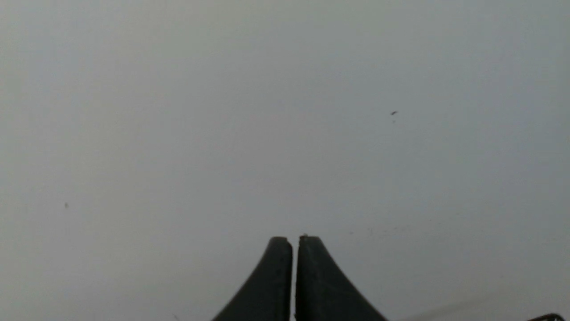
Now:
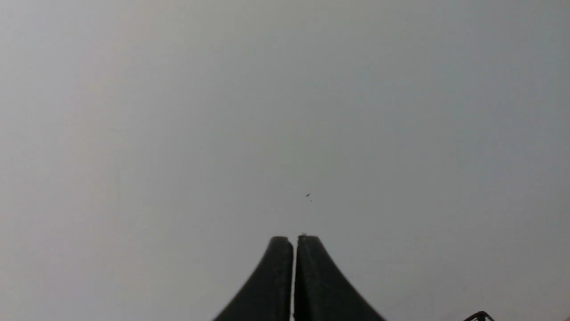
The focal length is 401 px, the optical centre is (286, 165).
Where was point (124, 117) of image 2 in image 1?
out of view
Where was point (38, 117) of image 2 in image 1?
out of view
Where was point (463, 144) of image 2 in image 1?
out of view
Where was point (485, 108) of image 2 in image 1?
out of view
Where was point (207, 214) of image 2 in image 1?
[268, 82]
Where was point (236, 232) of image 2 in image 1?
[295, 121]
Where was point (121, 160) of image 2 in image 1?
out of view
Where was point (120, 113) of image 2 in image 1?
out of view
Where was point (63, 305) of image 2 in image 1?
[32, 141]
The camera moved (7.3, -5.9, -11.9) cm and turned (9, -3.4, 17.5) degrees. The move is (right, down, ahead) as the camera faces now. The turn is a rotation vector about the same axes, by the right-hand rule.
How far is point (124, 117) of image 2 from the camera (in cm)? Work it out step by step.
Same point in image 1: out of view, so can't triangulate
Depth by eye: about 35.3 cm
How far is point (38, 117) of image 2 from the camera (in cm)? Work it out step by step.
Same point in image 1: out of view, so can't triangulate
Depth by eye: about 32.6 cm
